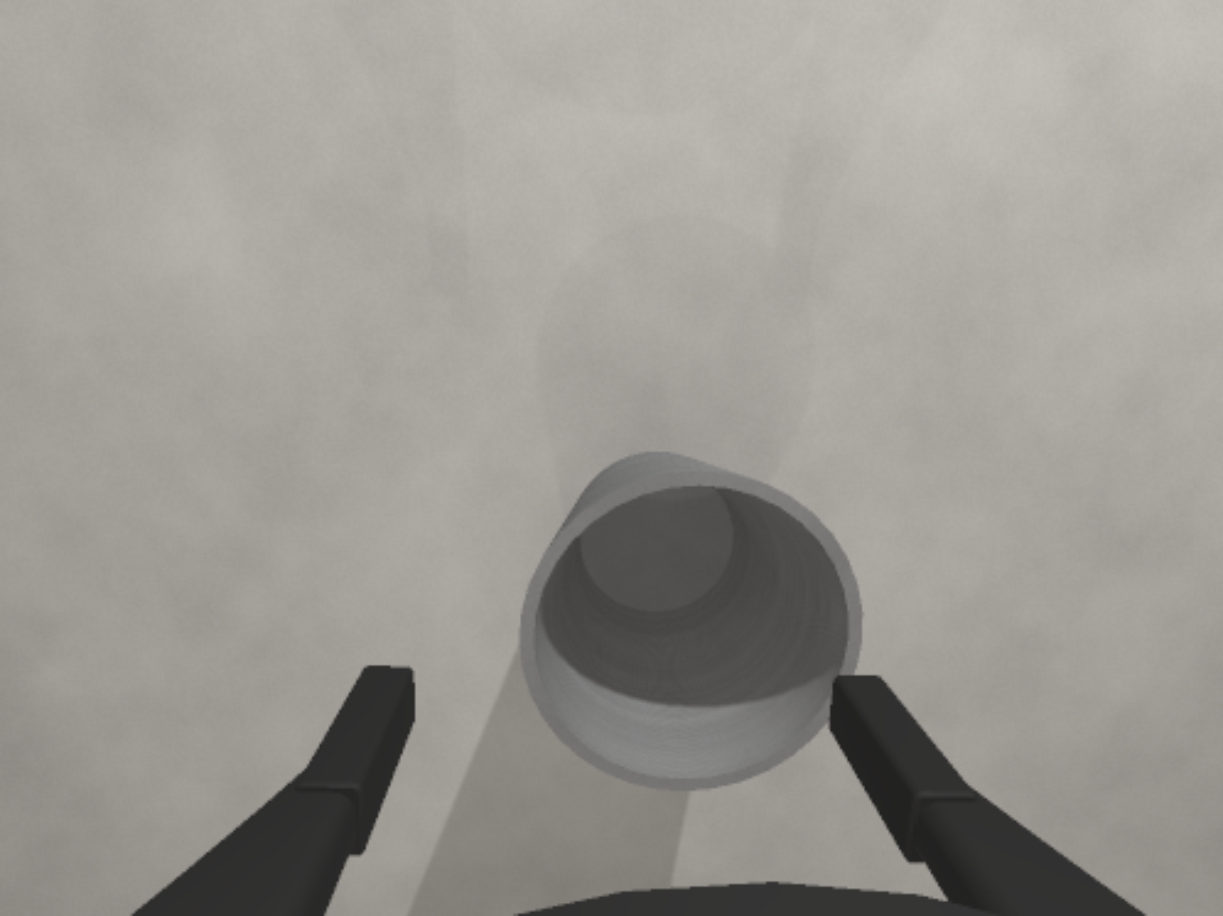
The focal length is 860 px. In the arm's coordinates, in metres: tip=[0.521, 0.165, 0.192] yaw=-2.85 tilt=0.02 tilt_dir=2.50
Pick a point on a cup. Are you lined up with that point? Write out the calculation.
Cup: pixel (688, 624)
Where the gripper would land: (601, 536)
Gap right in the image ≈ 0.025 m
Gap up in the image ≈ -0.022 m
Image right, in the arm's axes = (cos(yaw), sin(yaw)) = (cos(-2.85), sin(-2.85)) = (-0.958, -0.287)
Image up, in the arm's axes = (-sin(yaw), cos(yaw)) = (0.287, -0.958)
Move = gap right × image right + gap up × image up = 0.025 × (-0.958, -0.287) + (-0.022) × (0.287, -0.958) = (-0.030, 0.014) m
New position = tip + move = (0.521, 0.165) + (-0.030, 0.014) = (0.491, 0.179) m
Distance to move = √((-0.030)² + 0.014²) = 0.033 m
Lined up (within 0.02 m)? 0.033 ≥ 0.02, so no
